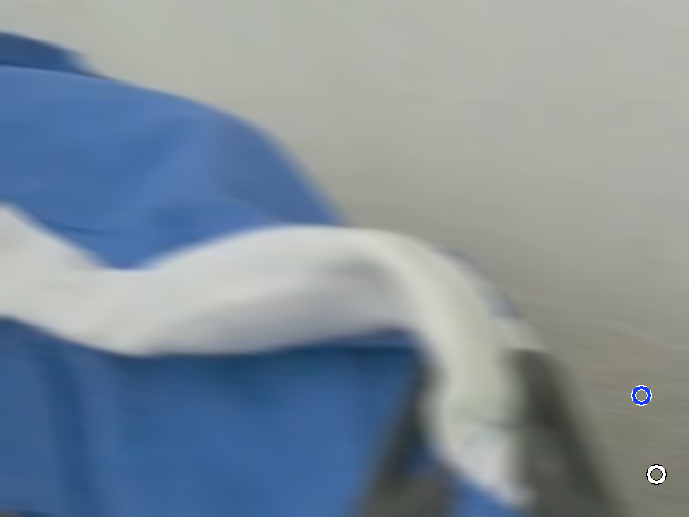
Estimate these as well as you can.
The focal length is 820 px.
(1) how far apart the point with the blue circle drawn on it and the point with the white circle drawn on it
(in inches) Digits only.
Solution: 1.3
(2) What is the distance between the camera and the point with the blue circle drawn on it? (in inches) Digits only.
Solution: 9.6
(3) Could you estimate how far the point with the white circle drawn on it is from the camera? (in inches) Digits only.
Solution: 8.6
